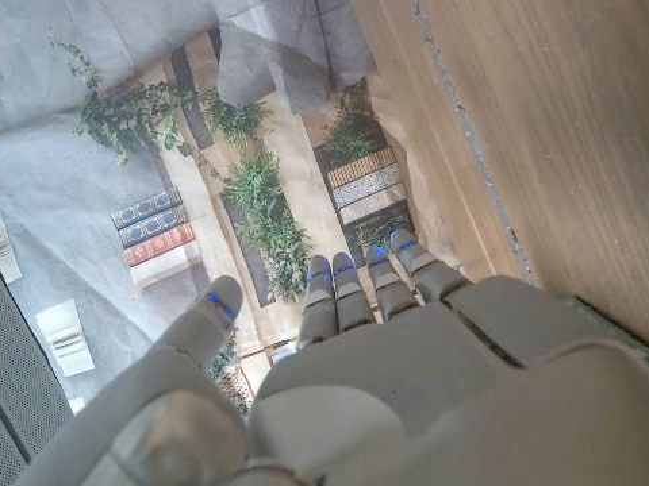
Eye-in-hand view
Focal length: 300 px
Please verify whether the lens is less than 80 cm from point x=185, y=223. yes
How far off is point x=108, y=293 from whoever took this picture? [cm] 60.6 cm
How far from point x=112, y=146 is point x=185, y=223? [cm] 17.8 cm
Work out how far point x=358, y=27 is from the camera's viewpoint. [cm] 51.1 cm
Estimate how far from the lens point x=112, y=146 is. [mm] 575 mm
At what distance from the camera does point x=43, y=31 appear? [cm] 60.7 cm
